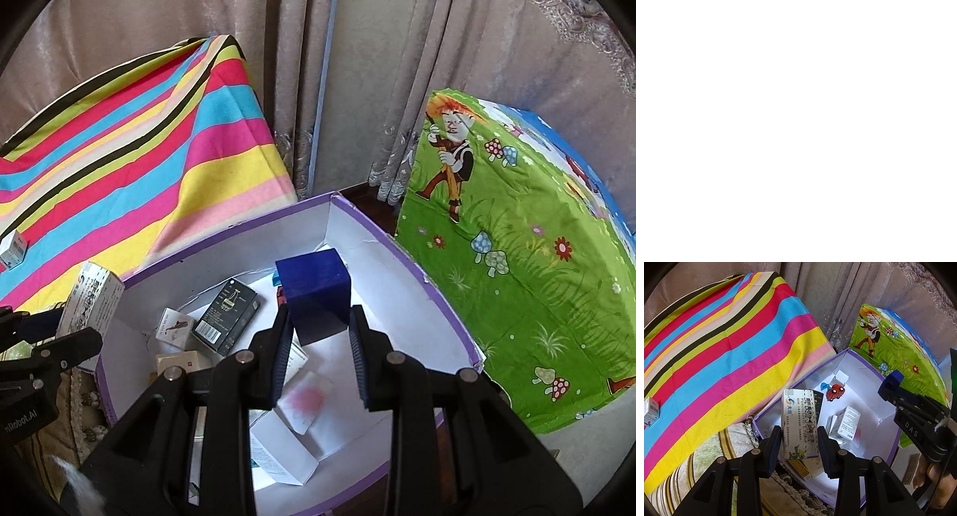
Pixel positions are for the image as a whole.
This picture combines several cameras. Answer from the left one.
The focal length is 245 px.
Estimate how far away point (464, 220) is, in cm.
41.1
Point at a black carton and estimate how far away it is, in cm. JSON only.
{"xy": [228, 315], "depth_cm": 24.3}
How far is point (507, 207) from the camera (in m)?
0.316
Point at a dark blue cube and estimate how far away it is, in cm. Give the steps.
Pixel: (315, 294)
Edges: (287, 304), (351, 286)
Size in the image = √((351 - 287)² + (304 - 286)²) = 66 px
Actual size ≈ 2.7 cm
Distance from the camera = focal length · actual size / size in the image = 245 · 2.7 / 66 = 10.0 cm
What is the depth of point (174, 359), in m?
0.193
